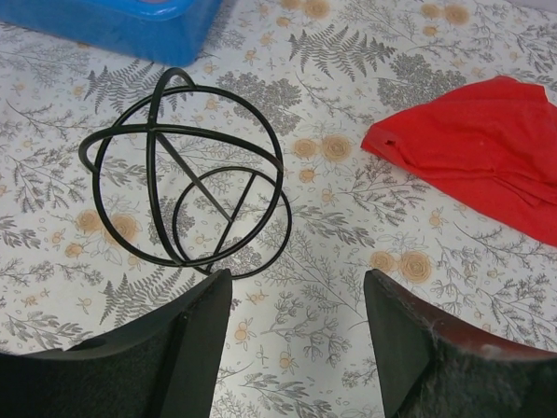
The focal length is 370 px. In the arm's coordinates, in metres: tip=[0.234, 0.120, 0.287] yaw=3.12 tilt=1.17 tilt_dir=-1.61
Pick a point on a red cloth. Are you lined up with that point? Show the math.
Red cloth: at (492, 144)
Spot straight below the gripper: (292, 317)
Offset right in the image ≈ 0.252 m
Offset up in the image ≈ 0.210 m
Image right, in the arm's axes = (cos(yaw), sin(yaw)) = (cos(3.12), sin(3.12)) = (-1.000, 0.022)
Image up, in the arm's axes = (-sin(yaw), cos(yaw)) = (-0.022, -1.000)
Move = offset right * image right + offset up * image up = 0.252 * (-1.000, 0.022) + 0.210 * (-0.022, -1.000) = (-0.257, -0.204) m
Target = tip + move = (0.234, 0.120) + (-0.257, -0.204) = (-0.023, -0.084) m
Length of the move = sqrt((-0.257)^2 + (-0.204)^2) = 0.328 m
Lined up (within 0.02 m)? 0.328 >= 0.02, so no
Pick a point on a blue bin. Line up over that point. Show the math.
Blue bin: at (163, 32)
Spot straight below the gripper: (292, 317)
Offset right in the image ≈ -0.153 m
Offset up in the image ≈ 0.321 m
Image right, in the arm's axes = (cos(yaw), sin(yaw)) = (cos(3.12), sin(3.12)) = (-1.000, 0.022)
Image up, in the arm's axes = (-sin(yaw), cos(yaw)) = (-0.022, -1.000)
Move = offset right * image right + offset up * image up = -0.153 * (-1.000, 0.022) + 0.321 * (-0.022, -1.000) = (0.146, -0.324) m
Target = tip + move = (0.234, 0.120) + (0.146, -0.324) = (0.380, -0.204) m
Length of the move = sqrt(0.146^2 + (-0.324)^2) = 0.355 m
Lined up already (within 0.02 m)? 0.355 >= 0.02, so no
